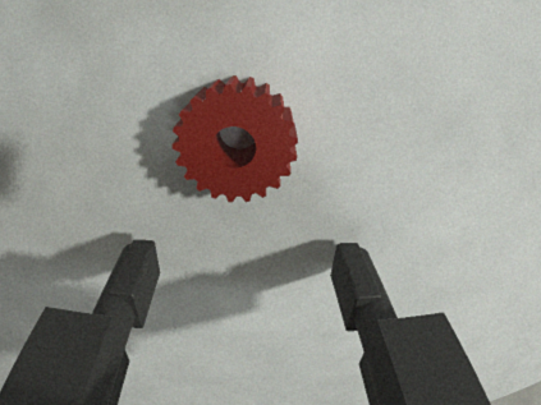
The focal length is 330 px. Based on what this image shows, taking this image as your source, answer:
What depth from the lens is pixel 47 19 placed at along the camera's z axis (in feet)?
0.276

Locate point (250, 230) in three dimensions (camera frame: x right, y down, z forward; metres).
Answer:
(-0.008, 0.011, 0.129)

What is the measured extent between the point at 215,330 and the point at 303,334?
47mm

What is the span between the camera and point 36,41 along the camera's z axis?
0.088 m

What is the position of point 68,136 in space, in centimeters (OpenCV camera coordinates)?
(-7.7, -2.5, 10.8)

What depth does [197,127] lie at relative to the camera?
9.1cm

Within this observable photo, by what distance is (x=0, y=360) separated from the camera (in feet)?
0.742

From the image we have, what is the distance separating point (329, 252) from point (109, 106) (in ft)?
0.337

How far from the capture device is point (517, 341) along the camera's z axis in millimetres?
185

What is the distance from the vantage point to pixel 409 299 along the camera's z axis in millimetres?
152

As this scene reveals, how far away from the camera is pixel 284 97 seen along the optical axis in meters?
0.102

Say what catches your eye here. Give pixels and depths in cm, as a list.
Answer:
- gear (227, 160): 10.1 cm

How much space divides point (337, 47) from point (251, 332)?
0.140m

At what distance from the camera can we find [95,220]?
0.128 m

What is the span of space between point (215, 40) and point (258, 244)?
8.0cm
